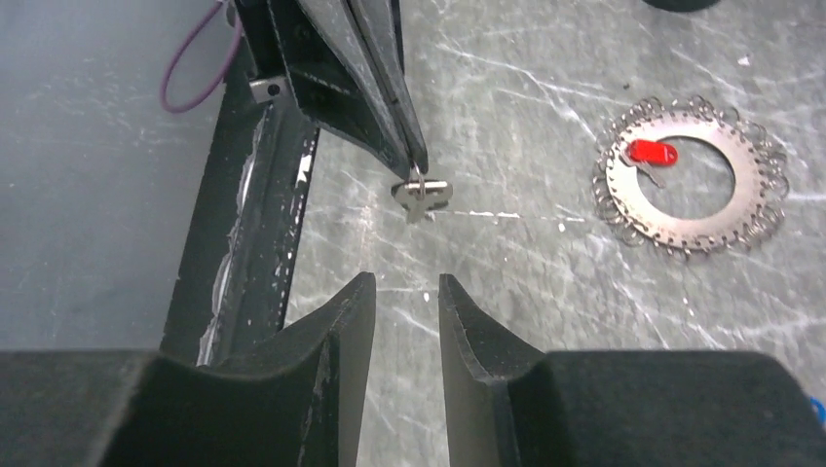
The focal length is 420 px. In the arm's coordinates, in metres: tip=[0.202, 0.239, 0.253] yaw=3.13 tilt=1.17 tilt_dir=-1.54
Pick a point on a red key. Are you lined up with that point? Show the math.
Red key: at (655, 153)
Spot straight below the gripper: (445, 331)
Offset right in the image ~ 0.202 m
Offset up in the image ~ 0.162 m
Image right, in the arm's axes = (cos(yaw), sin(yaw)) = (cos(3.13), sin(3.13)) = (-1.000, 0.012)
Image up, in the arm's axes = (-sin(yaw), cos(yaw)) = (-0.012, -1.000)
Move = offset right * image right + offset up * image up = 0.202 * (-1.000, 0.012) + 0.162 * (-0.012, -1.000) = (-0.204, -0.160) m
New position = tip + move = (0.202, 0.239) + (-0.204, -0.160) = (-0.002, 0.079) m
Length of the move = sqrt((-0.204)**2 + (-0.160)**2) = 0.259 m
Lined up (within 0.02 m)? 0.259 >= 0.02, so no
